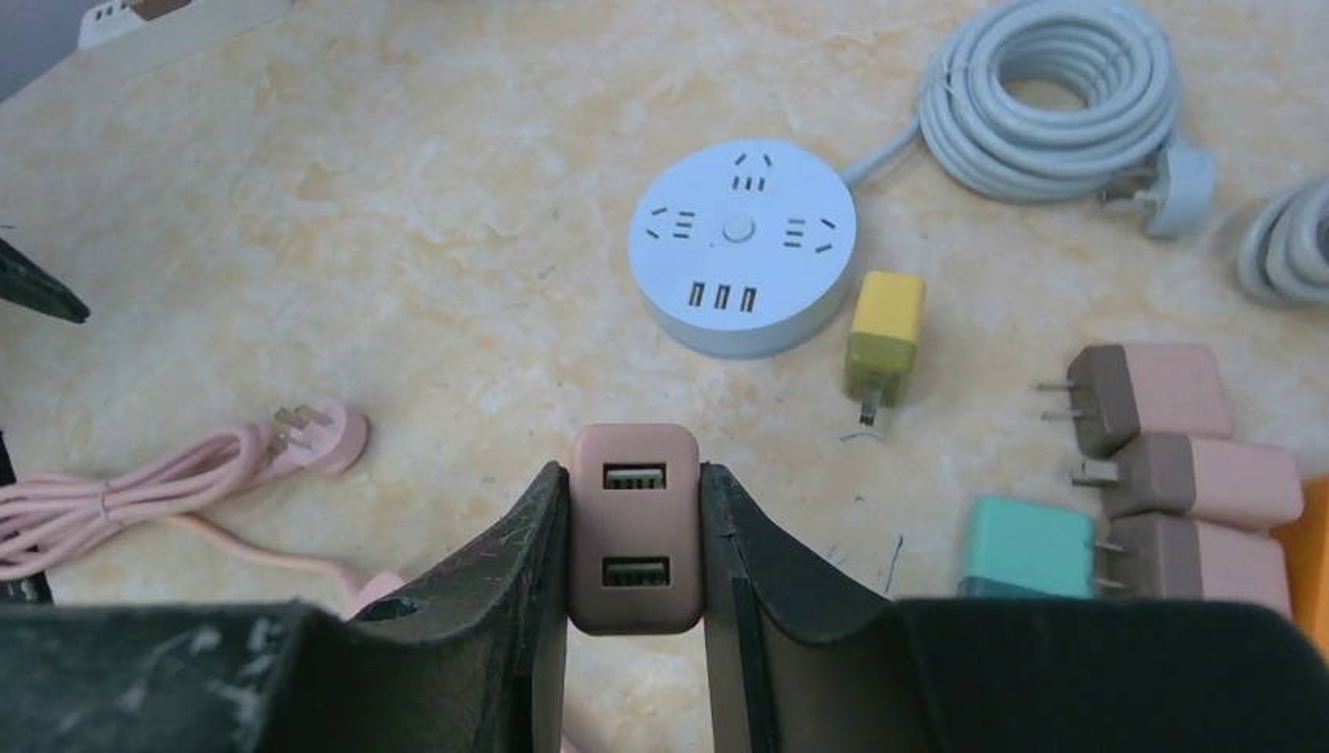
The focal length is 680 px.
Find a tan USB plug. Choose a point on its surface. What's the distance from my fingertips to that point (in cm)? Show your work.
Where the fingertips would meet: pixel (646, 475), depth: about 14.9 cm
Tan USB plug: pixel (633, 469), depth: about 13.4 cm
Forward = object depth - fingertip depth = 13.4 - 14.9 = -1.5 cm
Right of the fingertips: about -0.2 cm
Down from the fingertips: about -0.3 cm
Distance = sqrt(forward^2 + right^2 + down^2) = sqrt((-1.5)^2 + (-0.2)^2 + (-0.3)^2) = 1.5 cm
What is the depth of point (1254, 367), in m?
0.28
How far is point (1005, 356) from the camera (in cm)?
29.8
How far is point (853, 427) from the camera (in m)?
0.30
